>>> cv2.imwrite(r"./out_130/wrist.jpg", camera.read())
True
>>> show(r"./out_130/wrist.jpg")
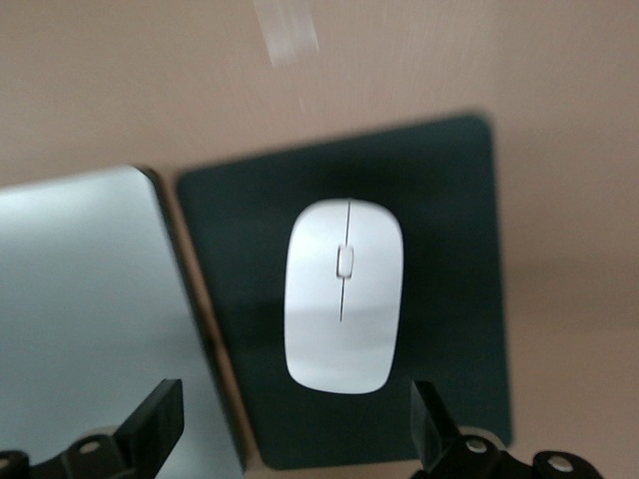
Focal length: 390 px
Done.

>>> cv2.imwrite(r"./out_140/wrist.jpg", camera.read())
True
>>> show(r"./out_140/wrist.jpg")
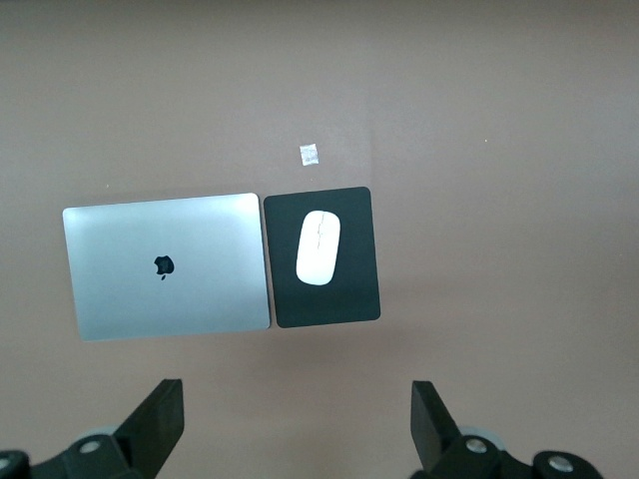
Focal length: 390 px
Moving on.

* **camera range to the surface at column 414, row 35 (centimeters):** 55.6
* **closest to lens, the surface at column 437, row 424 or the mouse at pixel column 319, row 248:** surface at column 437, row 424
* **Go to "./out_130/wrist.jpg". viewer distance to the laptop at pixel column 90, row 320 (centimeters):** 22.1
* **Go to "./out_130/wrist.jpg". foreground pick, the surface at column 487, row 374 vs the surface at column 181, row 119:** surface at column 181, row 119
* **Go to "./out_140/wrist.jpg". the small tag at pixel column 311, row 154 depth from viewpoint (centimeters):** 57.7
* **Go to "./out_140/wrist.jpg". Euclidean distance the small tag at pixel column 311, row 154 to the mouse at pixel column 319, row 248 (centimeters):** 14.2
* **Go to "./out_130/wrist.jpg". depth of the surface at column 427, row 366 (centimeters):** 22.4
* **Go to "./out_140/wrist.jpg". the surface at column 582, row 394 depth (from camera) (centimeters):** 61.1
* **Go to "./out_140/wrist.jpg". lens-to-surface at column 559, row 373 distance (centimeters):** 60.8
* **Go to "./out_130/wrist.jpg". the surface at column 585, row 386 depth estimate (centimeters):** 22.1
